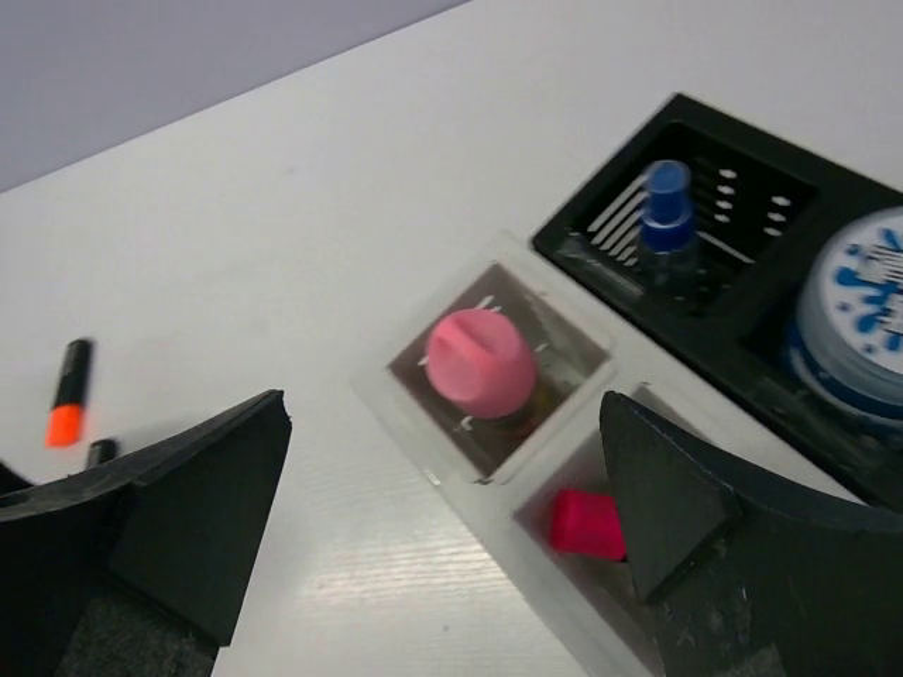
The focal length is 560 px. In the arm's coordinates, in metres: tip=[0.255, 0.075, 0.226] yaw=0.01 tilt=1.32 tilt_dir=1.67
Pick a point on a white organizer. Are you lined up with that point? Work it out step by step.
White organizer: pixel (500, 490)
Spot straight below the gripper: (526, 467)
Gap right in the picture ~ -0.011 m
Gap up in the picture ~ -0.008 m
Picture right, in the arm's axes = (cos(yaw), sin(yaw)) = (cos(0.01), sin(0.01)) = (1.000, 0.010)
Picture up, in the arm's axes = (-sin(yaw), cos(yaw)) = (-0.010, 1.000)
Move = gap right * picture right + gap up * picture up = -0.011 * (1.000, 0.010) + (-0.008) * (-0.010, 1.000) = (-0.011, -0.008) m
Goal = tip + move = (0.255, 0.075) + (-0.011, -0.008) = (0.244, 0.067) m
Length of the move = sqrt((-0.011)**2 + (-0.008)**2) = 0.014 m
Lined up (within 0.02 m)? 0.014 < 0.02, so yes
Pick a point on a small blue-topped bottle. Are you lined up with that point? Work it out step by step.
Small blue-topped bottle: pixel (669, 243)
Spot straight below the gripper: (526, 467)
Gap right in the picture ~ 0.069 m
Gap up in the picture ~ 0.097 m
Picture right, in the arm's axes = (cos(yaw), sin(yaw)) = (cos(0.01), sin(0.01)) = (1.000, 0.010)
Picture up, in the arm's axes = (-sin(yaw), cos(yaw)) = (-0.010, 1.000)
Move = gap right * picture right + gap up * picture up = 0.069 * (1.000, 0.010) + 0.097 * (-0.010, 1.000) = (0.068, 0.098) m
Goal = tip + move = (0.255, 0.075) + (0.068, 0.098) = (0.323, 0.173) m
Length of the move = sqrt(0.068**2 + 0.098**2) = 0.119 m
Lined up (within 0.02 m)? 0.119 >= 0.02, so no
